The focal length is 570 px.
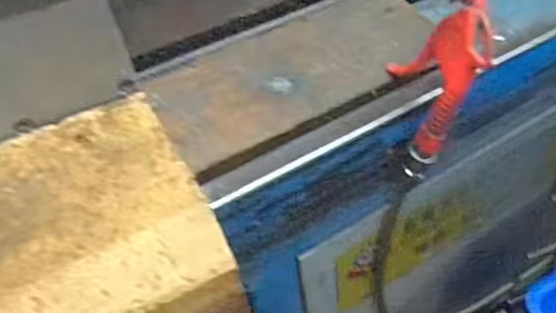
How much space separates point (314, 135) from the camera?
45.7 cm

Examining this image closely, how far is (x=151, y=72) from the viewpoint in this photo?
1.684ft

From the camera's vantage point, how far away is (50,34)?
0.435 m

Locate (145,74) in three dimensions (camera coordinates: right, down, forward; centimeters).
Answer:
(-10.9, -7.0, 51.0)

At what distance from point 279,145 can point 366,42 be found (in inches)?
6.03

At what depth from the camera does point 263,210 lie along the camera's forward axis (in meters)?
0.442

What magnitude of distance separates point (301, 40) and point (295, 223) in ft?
0.575

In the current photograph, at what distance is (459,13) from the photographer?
39.6 cm

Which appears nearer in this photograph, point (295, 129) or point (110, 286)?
point (110, 286)

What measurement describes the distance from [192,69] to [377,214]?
0.687 feet

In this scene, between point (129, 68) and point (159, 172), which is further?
point (129, 68)

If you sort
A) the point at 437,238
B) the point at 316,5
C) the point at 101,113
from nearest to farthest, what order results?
the point at 101,113 → the point at 316,5 → the point at 437,238

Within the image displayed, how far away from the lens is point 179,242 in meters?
0.398

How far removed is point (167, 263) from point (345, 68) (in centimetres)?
23.2

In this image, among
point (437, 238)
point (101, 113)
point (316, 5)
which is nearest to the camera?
point (101, 113)

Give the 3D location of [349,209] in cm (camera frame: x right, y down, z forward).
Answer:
(6.5, 4.6, 49.8)

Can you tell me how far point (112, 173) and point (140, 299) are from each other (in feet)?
0.334

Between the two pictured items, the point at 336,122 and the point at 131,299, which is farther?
the point at 336,122

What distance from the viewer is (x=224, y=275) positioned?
40.0 centimetres

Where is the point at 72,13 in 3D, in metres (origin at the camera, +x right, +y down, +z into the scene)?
(-0.143, -0.102, 0.433)

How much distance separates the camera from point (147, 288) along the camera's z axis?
38.6cm

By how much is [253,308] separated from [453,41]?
11.43 inches

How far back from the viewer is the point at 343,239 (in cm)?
52.8
